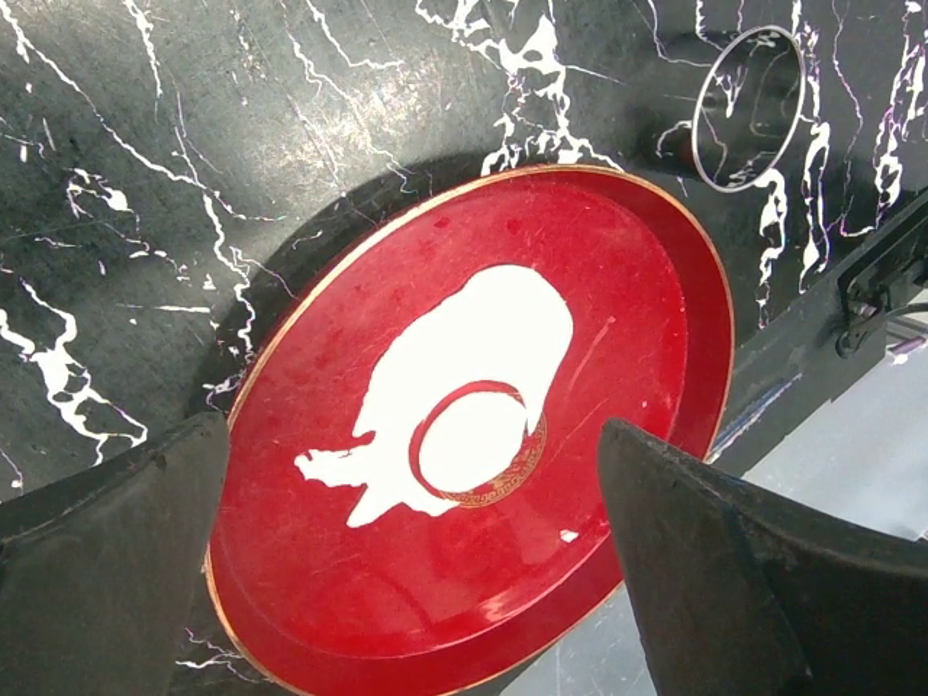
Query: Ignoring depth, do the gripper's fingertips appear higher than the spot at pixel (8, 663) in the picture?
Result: yes
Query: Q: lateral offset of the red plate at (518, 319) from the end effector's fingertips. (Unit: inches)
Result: 1.9 right
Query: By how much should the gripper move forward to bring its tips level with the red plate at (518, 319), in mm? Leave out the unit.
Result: 121
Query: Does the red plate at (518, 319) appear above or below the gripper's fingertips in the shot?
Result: above
